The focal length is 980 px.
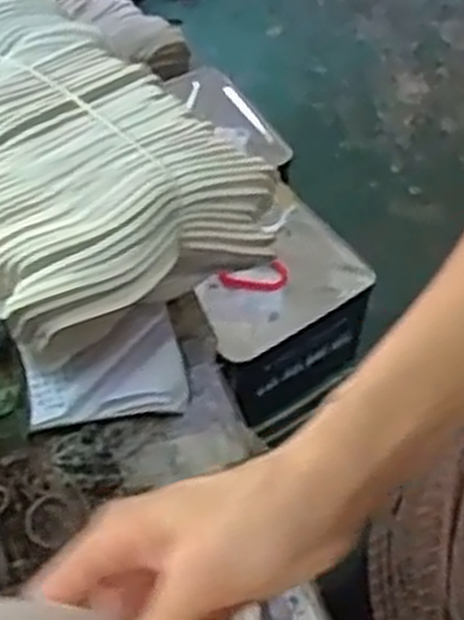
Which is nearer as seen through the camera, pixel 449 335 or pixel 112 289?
pixel 449 335

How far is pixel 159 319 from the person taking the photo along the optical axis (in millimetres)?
769

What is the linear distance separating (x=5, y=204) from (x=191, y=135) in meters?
0.156

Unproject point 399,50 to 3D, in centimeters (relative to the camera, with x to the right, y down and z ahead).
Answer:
(35.5, -55.5, 210.1)

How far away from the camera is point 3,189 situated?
71.1 cm

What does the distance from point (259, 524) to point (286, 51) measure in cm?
186.3

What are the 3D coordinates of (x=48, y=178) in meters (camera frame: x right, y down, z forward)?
(-0.136, -0.098, 0.712)

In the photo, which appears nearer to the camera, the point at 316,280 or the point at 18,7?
the point at 18,7

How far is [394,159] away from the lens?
6.171ft

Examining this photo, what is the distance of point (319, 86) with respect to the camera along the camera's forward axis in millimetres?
2172

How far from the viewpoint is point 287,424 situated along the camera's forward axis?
4.525 feet

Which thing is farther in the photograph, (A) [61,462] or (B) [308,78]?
(B) [308,78]

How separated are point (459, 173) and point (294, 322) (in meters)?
0.750

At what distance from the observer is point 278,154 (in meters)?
1.456

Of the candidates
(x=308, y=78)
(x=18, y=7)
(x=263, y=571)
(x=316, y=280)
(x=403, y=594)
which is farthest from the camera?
(x=308, y=78)

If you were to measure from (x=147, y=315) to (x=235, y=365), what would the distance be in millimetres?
446

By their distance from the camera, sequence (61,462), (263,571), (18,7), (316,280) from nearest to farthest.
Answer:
1. (263,571)
2. (61,462)
3. (18,7)
4. (316,280)

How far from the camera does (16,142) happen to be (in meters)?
0.737

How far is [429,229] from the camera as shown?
173.6 cm

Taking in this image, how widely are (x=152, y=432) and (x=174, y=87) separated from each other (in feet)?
2.814

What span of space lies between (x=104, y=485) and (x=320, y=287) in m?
0.614

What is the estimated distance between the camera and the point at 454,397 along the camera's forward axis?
0.392 meters

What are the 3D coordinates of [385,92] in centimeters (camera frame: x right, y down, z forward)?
(30.3, -43.3, 196.4)
